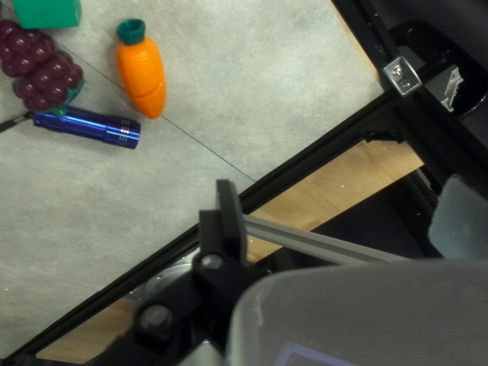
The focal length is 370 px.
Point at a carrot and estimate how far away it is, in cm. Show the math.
Location: (140, 64)
Edges: (126, 20), (156, 118)
Size in the image = sqrt((156 - 126)^2 + (118 - 20)^2) = 102 px
Physical size ≈ 7.9 cm
Depth = focal length * physical size / size in the image = 370 * 7.9 / 102 = 28.7 cm
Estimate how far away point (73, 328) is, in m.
0.598
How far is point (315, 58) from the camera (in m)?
0.317
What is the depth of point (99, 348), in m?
0.718
